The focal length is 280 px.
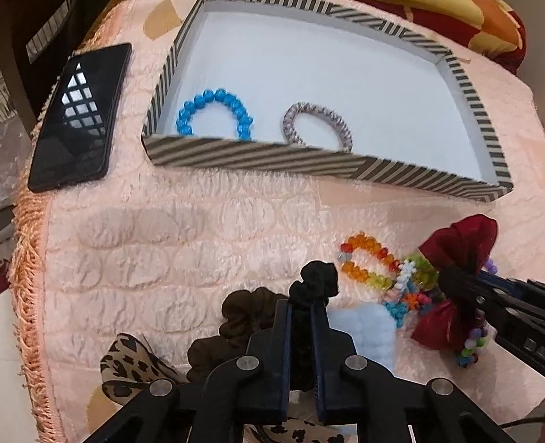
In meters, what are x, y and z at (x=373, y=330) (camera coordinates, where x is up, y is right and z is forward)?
(-0.060, 0.055, 0.139)

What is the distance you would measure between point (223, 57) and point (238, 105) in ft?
0.24

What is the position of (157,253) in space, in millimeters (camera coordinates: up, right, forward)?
(-19, -73, 165)

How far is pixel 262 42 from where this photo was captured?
244 millimetres

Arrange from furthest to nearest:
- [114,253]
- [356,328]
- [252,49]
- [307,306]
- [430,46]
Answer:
[430,46], [252,49], [114,253], [356,328], [307,306]

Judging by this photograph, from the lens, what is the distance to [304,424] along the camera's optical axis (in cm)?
12.1

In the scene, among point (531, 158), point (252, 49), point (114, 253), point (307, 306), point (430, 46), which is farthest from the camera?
point (531, 158)

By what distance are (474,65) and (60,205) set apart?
1.902 feet

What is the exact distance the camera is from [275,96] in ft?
0.72

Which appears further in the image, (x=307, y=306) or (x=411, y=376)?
(x=411, y=376)

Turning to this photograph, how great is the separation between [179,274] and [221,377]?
0.11 metres

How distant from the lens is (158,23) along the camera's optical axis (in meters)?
0.23

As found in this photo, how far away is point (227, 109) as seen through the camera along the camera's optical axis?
0.678 ft

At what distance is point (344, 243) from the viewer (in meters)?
0.19

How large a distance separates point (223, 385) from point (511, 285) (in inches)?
6.83

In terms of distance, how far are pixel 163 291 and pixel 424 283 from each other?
179mm

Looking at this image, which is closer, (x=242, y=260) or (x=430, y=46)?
(x=242, y=260)

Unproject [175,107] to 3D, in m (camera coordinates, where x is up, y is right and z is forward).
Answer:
(0.090, -0.077, 0.198)

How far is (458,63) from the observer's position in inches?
10.45

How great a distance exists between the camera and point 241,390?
0.220 ft

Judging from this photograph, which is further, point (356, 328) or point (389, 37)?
point (389, 37)

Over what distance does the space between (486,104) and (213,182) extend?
421mm

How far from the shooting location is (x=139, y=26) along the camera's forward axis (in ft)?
0.75
